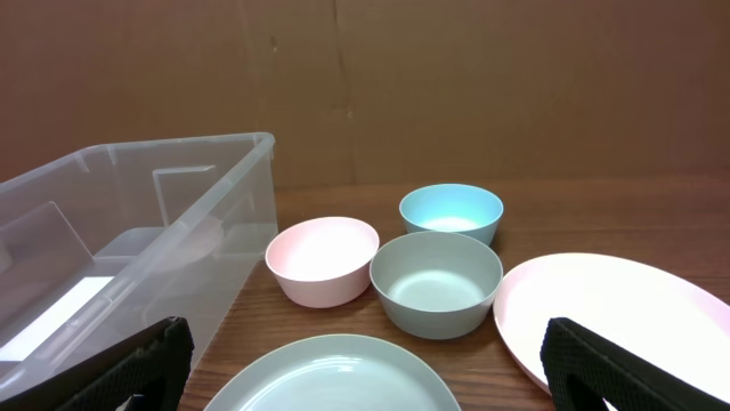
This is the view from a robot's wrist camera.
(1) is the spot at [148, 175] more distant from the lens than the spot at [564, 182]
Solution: No
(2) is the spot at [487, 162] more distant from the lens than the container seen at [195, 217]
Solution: Yes
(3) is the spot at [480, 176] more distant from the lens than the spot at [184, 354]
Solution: Yes
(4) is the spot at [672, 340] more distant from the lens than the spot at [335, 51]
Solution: No
